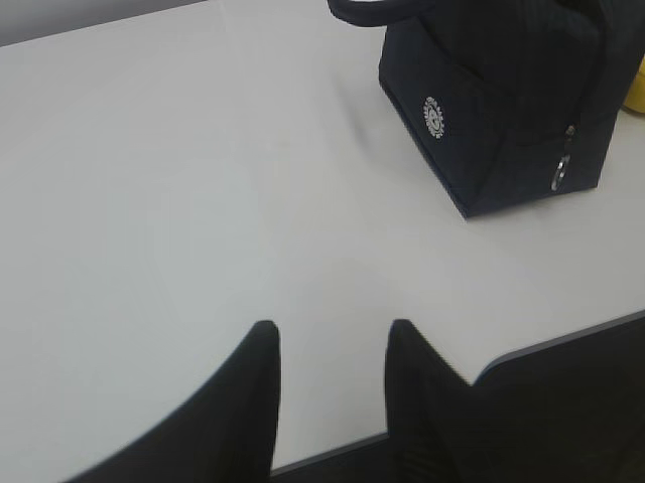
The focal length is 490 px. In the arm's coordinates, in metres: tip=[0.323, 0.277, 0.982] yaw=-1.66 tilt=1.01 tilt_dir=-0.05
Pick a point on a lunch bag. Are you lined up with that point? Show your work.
Lunch bag: at (504, 96)
Spot straight below the gripper: below the image
Offset right in the image ~ 0.112 m
Offset up in the image ~ 0.229 m
Image right, in the arm's axes = (cos(yaw), sin(yaw)) = (cos(-1.66), sin(-1.66)) = (-0.089, -0.996)
Image up, in the arm's axes = (-sin(yaw), cos(yaw)) = (0.996, -0.089)
Move = offset right * image right + offset up * image up = 0.112 * (-0.089, -0.996) + 0.229 * (0.996, -0.089) = (0.218, -0.132) m
New position = tip + move = (0.323, 0.277) + (0.218, -0.132) = (0.541, 0.145) m
Distance to move = sqrt(0.218**2 + (-0.132)**2) = 0.255 m
Lined up (within 0.02 m)? 0.255 >= 0.02, so no
